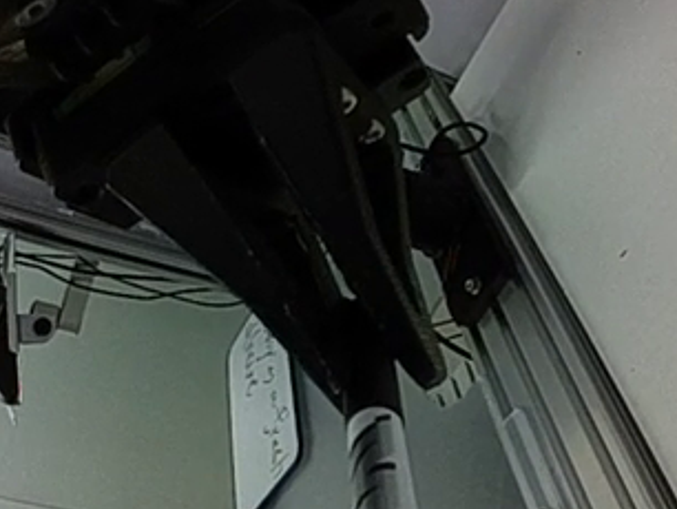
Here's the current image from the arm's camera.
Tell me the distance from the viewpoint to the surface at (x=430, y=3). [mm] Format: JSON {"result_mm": 720}
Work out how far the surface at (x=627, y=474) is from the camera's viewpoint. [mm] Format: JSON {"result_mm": 417}
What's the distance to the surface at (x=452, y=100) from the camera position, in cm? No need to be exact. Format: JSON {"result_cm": 75}
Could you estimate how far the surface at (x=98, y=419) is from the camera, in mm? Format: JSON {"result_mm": 1626}
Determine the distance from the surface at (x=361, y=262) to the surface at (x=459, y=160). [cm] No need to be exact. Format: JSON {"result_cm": 54}
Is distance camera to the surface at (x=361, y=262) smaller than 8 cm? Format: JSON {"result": false}
